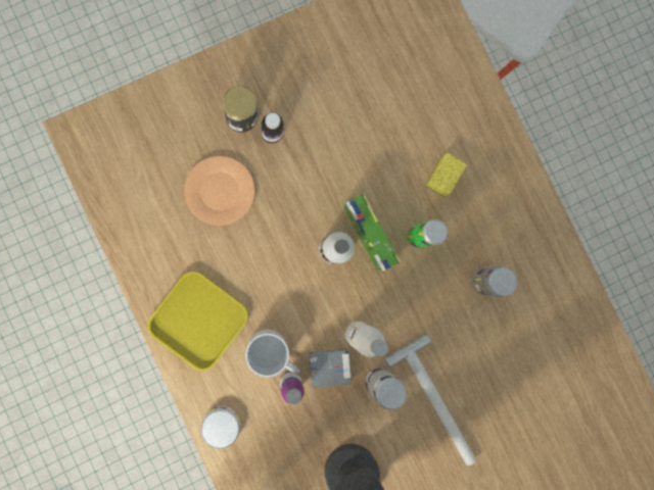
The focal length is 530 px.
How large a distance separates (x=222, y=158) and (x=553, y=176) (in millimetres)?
1490

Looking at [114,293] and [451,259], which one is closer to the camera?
[451,259]

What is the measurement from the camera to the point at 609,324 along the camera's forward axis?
1.29 m

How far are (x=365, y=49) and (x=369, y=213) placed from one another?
41.1 centimetres

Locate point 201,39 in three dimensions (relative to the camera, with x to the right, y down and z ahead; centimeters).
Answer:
(-48.7, -80.0, 202.2)

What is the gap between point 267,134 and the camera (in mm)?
1150

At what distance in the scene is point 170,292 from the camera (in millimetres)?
1155

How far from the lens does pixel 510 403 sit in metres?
1.25

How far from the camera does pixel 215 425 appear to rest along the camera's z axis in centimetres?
113.8

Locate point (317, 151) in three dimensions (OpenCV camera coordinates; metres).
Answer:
(-0.024, -0.219, 1.234)

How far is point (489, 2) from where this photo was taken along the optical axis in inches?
65.83

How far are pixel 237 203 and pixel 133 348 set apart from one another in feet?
3.33

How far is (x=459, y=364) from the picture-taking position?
1.25 metres

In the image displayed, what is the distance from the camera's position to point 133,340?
1.93 metres

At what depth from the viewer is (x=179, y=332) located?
1171mm

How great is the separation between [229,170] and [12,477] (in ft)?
4.98

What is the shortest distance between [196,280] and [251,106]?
40.4 centimetres

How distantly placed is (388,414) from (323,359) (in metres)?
0.20

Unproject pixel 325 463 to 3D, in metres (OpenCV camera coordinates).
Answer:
(-0.004, 0.493, 1.190)
